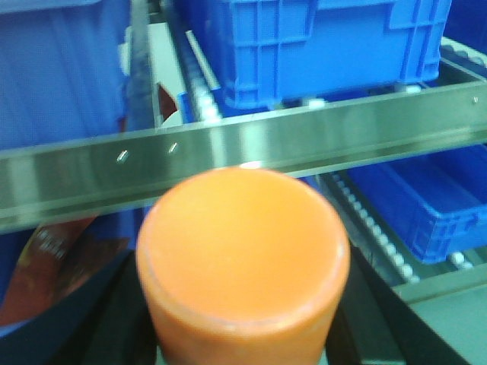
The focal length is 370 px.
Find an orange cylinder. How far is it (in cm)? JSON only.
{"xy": [243, 250], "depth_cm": 8.0}
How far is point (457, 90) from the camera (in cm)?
50.5
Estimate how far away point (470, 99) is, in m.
0.515
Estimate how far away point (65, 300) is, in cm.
8.2
